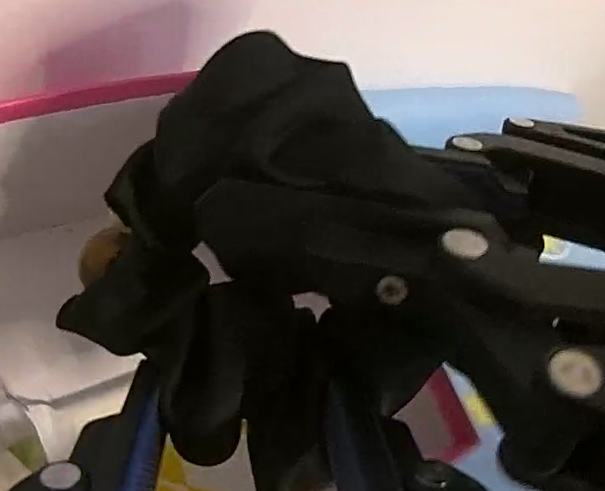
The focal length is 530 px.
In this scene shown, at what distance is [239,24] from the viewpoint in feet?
0.77

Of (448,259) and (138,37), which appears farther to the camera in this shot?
(138,37)

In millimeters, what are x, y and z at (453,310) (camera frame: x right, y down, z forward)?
(21, 9, 71)

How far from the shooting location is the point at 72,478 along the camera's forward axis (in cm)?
7.2

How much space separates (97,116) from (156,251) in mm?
102

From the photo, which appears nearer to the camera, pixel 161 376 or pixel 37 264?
pixel 161 376

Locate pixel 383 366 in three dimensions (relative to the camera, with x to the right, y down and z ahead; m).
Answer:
(0.017, 0.026, 0.109)

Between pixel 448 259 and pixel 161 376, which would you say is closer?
pixel 448 259

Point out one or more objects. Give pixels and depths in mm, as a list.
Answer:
- black fabric scrunchie (268,106): 95 mm

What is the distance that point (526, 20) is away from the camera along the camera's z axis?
1.140 feet

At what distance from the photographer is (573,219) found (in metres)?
0.11

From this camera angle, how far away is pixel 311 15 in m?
0.25

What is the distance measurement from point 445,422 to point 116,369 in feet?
0.45

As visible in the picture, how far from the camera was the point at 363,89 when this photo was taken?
327 millimetres

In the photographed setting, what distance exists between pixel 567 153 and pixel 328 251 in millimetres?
65

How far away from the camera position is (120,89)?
0.599ft

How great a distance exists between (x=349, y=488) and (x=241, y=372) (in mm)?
36

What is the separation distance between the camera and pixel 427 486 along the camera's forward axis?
75 millimetres
